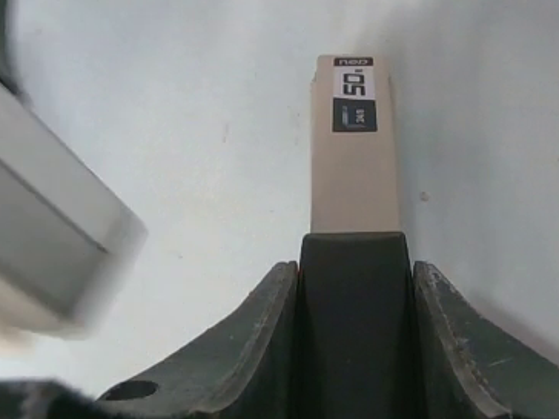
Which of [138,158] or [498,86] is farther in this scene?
[138,158]

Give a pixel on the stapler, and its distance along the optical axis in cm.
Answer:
[355, 151], 17.1 cm

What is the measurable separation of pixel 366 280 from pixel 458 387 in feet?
0.202

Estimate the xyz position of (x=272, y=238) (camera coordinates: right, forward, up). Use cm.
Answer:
(-0.3, 27.8, -1.3)

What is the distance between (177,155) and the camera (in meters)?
0.308

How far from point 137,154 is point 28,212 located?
22.2 centimetres

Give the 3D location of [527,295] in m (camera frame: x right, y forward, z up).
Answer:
(0.093, 0.216, -0.032)

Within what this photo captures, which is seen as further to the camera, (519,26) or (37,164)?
(519,26)

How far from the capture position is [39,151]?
109 millimetres

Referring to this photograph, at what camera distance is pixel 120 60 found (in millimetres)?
329

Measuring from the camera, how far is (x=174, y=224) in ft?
1.015

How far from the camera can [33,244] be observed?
0.105 metres

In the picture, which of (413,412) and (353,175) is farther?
(353,175)

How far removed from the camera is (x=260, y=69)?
0.281 meters

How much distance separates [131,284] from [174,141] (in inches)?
3.10

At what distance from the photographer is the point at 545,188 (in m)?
0.212

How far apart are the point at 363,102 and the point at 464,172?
70mm

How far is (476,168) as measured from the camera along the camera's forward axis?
22.7 centimetres
